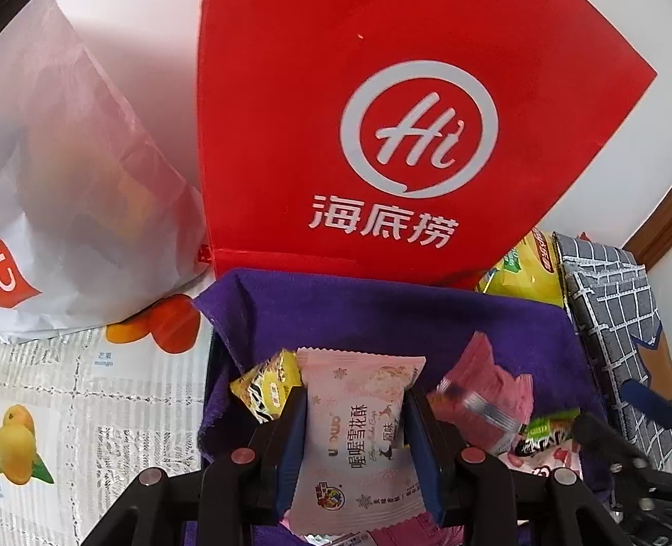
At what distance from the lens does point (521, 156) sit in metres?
0.153

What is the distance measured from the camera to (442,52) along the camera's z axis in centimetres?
11.1

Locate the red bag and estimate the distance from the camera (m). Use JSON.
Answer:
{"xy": [413, 128], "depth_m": 0.145}

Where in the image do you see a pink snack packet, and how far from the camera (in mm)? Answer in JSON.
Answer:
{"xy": [361, 437], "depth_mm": 96}

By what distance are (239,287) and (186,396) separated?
0.084m

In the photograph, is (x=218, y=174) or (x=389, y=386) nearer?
(x=389, y=386)

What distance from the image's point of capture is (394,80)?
4.91 inches

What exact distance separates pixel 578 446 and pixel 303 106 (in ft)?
0.938

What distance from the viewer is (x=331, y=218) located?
19.4 centimetres

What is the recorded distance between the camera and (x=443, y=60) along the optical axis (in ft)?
0.375

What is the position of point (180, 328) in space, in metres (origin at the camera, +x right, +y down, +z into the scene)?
(-0.119, 0.038, 0.216)

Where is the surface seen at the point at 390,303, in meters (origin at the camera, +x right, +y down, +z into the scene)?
(0.042, 0.024, 0.241)

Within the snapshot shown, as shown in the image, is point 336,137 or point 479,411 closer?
point 336,137

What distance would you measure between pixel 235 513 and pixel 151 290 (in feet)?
0.646

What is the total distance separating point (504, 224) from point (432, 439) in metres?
0.172

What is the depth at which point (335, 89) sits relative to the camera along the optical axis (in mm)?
128

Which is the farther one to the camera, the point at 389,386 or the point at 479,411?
the point at 479,411

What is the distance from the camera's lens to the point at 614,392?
0.204 metres

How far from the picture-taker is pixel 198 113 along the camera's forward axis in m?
0.128

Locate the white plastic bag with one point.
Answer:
(54, 174)
